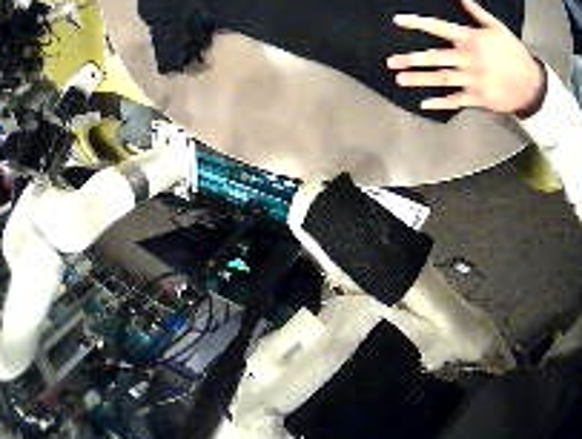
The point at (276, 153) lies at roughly 12.2in from the camera.
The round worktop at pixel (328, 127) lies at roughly 10.6in from the camera.
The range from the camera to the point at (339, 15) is 7.3in.
